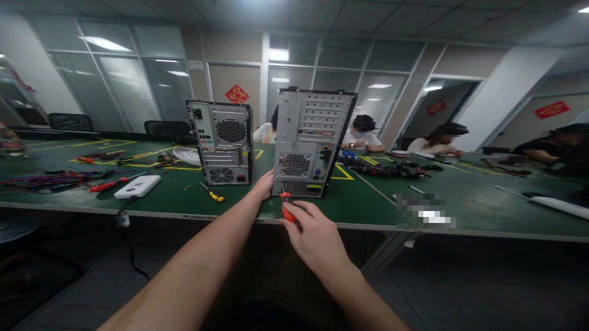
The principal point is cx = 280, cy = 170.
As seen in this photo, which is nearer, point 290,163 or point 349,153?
point 290,163

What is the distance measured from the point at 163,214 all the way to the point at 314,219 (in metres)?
0.412

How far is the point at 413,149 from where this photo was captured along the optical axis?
65.97 inches

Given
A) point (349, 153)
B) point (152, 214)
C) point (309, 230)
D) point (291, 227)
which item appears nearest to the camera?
point (309, 230)

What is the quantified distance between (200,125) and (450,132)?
210.8cm

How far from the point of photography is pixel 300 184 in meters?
0.479

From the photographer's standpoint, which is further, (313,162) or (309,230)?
(313,162)

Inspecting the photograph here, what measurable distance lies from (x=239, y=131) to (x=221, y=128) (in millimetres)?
54

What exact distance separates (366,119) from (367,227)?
1361mm

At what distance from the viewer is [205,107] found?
399mm

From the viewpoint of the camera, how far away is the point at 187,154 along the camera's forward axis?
74.3 cm

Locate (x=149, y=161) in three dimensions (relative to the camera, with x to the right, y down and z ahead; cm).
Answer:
(-68.1, -6.3, 75.4)

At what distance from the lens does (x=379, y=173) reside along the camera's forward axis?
0.739m

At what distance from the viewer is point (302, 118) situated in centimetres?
36.1

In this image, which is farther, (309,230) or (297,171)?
(297,171)

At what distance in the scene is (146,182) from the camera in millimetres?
493

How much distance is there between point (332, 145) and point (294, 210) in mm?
263

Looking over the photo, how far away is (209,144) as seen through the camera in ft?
1.522

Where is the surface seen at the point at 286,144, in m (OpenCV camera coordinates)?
(0.015, -0.099, 0.400)

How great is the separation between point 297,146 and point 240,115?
210 millimetres

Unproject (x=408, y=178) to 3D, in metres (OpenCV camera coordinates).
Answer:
(0.654, 0.052, 0.744)

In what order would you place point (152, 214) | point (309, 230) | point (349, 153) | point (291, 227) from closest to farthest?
1. point (309, 230)
2. point (291, 227)
3. point (152, 214)
4. point (349, 153)

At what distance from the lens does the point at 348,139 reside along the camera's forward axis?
60.83 inches
